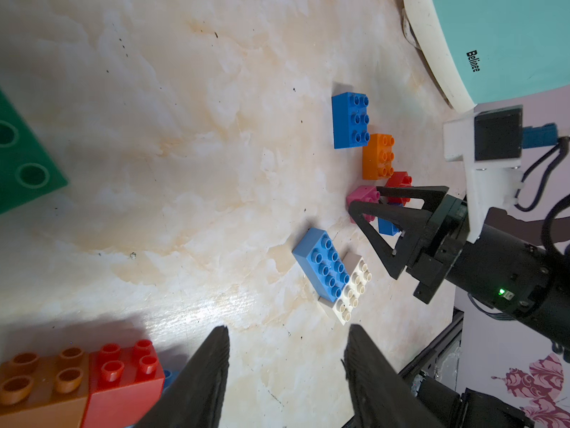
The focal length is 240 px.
### How far do the fingertips need to slide left or right to match up with the green brick at pixel column 8, row 170?
a: 4 in left
b: 4 in right
a: 4 in left

### How far do the fingertips need to slide left or right to match up with the orange brick at pixel column 378, row 156?
a: 4 in right
b: 4 in left
a: 4 in right

### Tell me how much farther the gripper must advance to line up with the orange brick at pixel column 378, row 156.
a: 5 in
b: 8 in
b: 8 in

